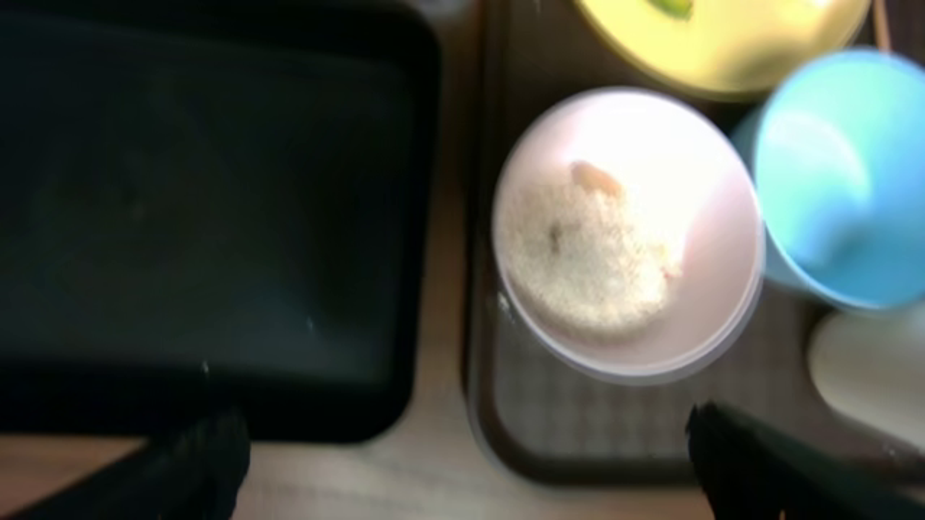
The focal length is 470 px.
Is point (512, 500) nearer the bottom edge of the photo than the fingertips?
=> yes
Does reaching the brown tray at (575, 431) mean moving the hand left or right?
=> right
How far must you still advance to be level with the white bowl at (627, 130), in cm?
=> 15.8
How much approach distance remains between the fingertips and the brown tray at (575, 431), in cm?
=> 10.3
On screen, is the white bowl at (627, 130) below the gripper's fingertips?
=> no
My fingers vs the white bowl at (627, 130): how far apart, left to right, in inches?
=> right by 3.1
